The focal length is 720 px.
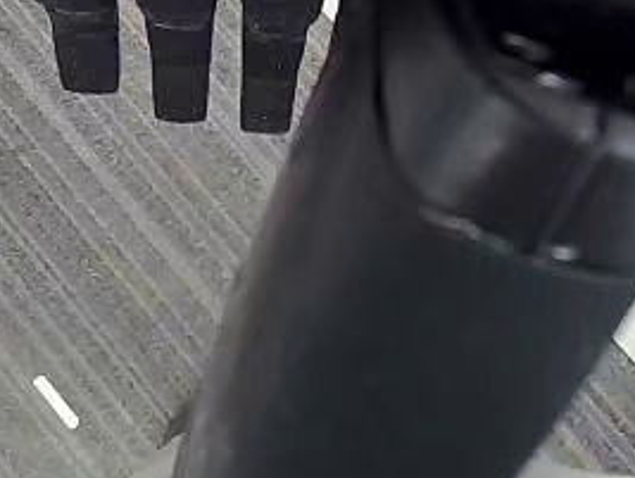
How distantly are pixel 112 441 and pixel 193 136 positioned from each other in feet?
0.912

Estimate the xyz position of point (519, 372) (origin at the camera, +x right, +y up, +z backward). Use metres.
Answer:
(0.018, -0.011, -0.066)

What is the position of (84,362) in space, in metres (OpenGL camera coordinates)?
(-0.200, -0.103, -0.635)

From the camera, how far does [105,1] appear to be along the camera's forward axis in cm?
12.0

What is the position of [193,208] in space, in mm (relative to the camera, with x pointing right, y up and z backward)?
(-118, 30, -682)

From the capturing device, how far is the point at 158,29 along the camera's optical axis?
126 millimetres

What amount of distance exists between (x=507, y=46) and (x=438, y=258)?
0.060 ft

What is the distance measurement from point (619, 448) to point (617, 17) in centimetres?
74.2

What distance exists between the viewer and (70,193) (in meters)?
0.657

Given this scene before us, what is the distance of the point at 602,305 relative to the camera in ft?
0.207

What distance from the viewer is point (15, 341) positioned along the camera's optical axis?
62.5 cm

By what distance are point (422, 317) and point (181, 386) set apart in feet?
2.013

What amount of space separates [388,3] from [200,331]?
62.5 cm

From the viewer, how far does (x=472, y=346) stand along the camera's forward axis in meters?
0.064

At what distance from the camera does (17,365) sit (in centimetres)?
62.2

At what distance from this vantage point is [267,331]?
0.230 feet

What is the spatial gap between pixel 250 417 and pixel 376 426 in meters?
0.013

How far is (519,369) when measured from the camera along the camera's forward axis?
0.215 feet
